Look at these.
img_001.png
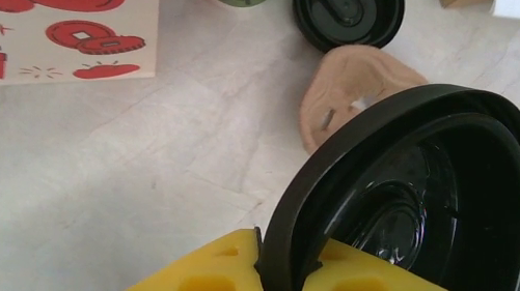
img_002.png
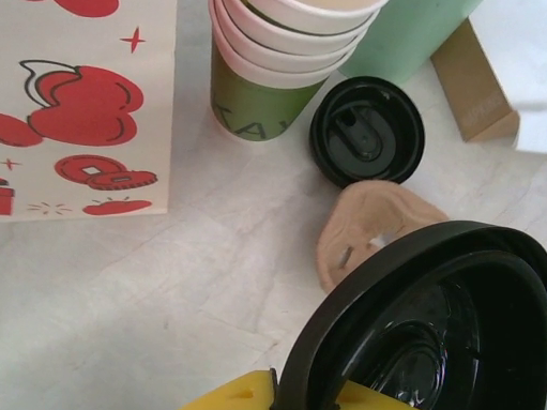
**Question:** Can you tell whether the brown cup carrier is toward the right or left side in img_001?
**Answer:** Right.

